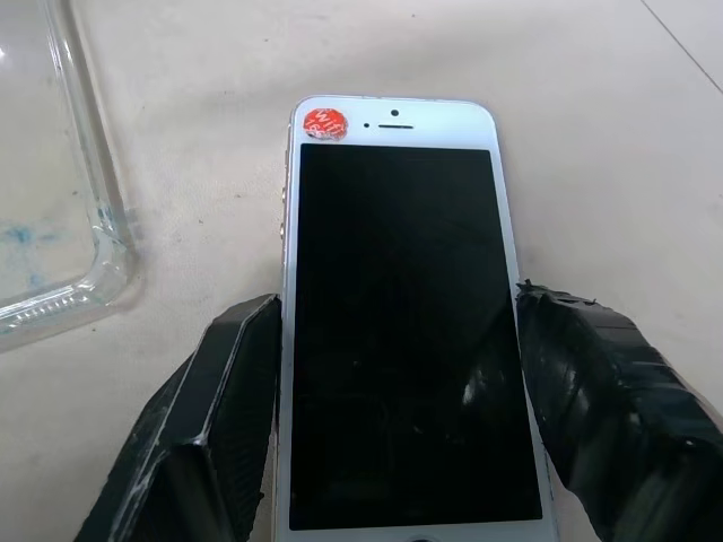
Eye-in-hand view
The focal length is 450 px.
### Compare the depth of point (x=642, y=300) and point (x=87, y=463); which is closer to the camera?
point (x=87, y=463)

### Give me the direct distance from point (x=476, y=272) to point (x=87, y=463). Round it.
around 0.09 metres

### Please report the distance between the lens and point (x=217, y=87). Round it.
around 0.12 metres

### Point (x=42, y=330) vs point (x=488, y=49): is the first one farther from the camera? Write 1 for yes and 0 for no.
0

